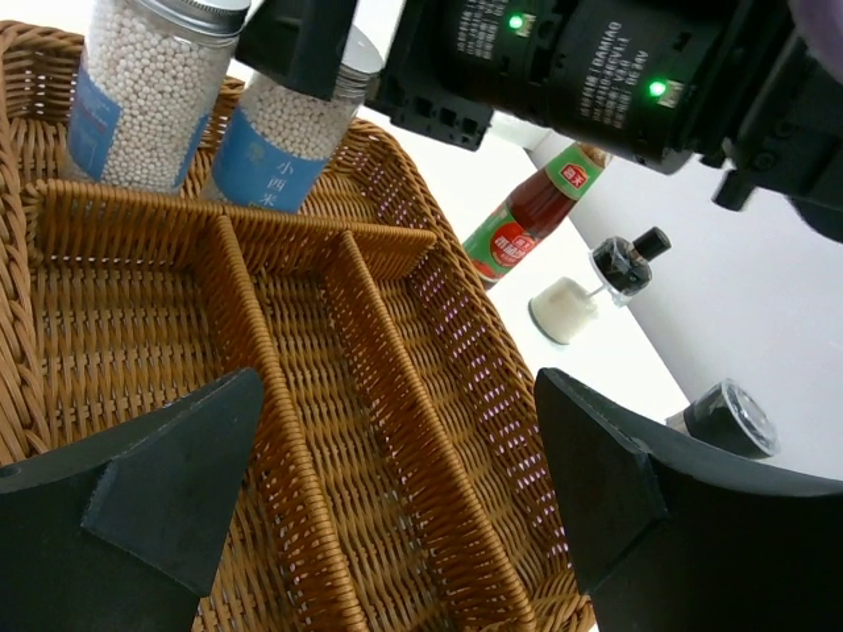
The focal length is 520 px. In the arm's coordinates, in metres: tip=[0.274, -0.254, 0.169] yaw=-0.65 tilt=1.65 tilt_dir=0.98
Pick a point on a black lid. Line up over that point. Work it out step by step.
Black lid: pixel (653, 242)
Spot straight below the gripper: (222, 543)
Offset right in the image ≈ 0.275 m
Offset up in the image ≈ 0.287 m
Image right, in the arm's axes = (cos(yaw), sin(yaw)) = (cos(-0.65), sin(-0.65)) = (0.796, -0.605)
Image up, in the arm's axes = (-sin(yaw), cos(yaw)) = (0.605, 0.796)
Move = offset right × image right + offset up × image up = 0.275 × (0.796, -0.605) + 0.287 × (0.605, 0.796) = (0.393, 0.062) m
Goal = tip + move = (0.274, -0.254) + (0.393, 0.062) = (0.667, -0.192) m
Distance to move = √(0.393² + 0.062²) = 0.398 m
Lined up before moving (within 0.02 m)? 0.398 ≥ 0.02, so no
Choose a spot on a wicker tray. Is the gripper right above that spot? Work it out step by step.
Wicker tray: pixel (397, 510)
Spot straight below the gripper: (222, 543)
Offset right in the image ≈ 0.093 m
Offset up in the image ≈ 0.039 m
Image right, in the arm's axes = (cos(yaw), sin(yaw)) = (cos(-0.65), sin(-0.65)) = (0.796, -0.605)
Image up, in the arm's axes = (-sin(yaw), cos(yaw)) = (0.605, 0.796)
Move = offset right × image right + offset up × image up = 0.093 × (0.796, -0.605) + 0.039 × (0.605, 0.796) = (0.098, -0.025) m
Goal = tip + move = (0.274, -0.254) + (0.098, -0.025) = (0.372, -0.279) m
Distance to move = √(0.098² + (-0.025)²) = 0.101 m
Lined up (within 0.02 m)? 0.101 ≥ 0.02, so no
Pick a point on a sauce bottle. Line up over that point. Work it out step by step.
Sauce bottle: pixel (543, 200)
Spot straight below the gripper: (222, 543)
Offset right in the image ≈ 0.160 m
Offset up in the image ≈ 0.286 m
Image right, in the arm's axes = (cos(yaw), sin(yaw)) = (cos(-0.65), sin(-0.65)) = (0.796, -0.605)
Image up, in the arm's axes = (-sin(yaw), cos(yaw)) = (0.605, 0.796)
Move = offset right × image right + offset up × image up = 0.160 × (0.796, -0.605) + 0.286 × (0.605, 0.796) = (0.300, 0.131) m
Goal = tip + move = (0.274, -0.254) + (0.300, 0.131) = (0.574, -0.123) m
Distance to move = √(0.300² + 0.131²) = 0.327 m
Lined up before moving (within 0.02 m)? 0.327 ≥ 0.02, so no
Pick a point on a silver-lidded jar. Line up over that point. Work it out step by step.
Silver-lidded jar: pixel (156, 58)
Spot straight below the gripper: (222, 543)
Offset right in the image ≈ -0.111 m
Offset up in the image ≈ 0.139 m
Image right, in the arm's axes = (cos(yaw), sin(yaw)) = (cos(-0.65), sin(-0.65)) = (0.796, -0.605)
Image up, in the arm's axes = (-sin(yaw), cos(yaw)) = (0.605, 0.796)
Move = offset right × image right + offset up × image up = -0.111 × (0.796, -0.605) + 0.139 × (0.605, 0.796) = (-0.004, 0.178) m
Goal = tip + move = (0.274, -0.254) + (-0.004, 0.178) = (0.270, -0.076) m
Distance to move = √((-0.004)² + 0.178²) = 0.178 m
Lined up before moving (within 0.02 m)? 0.178 ≥ 0.02, so no
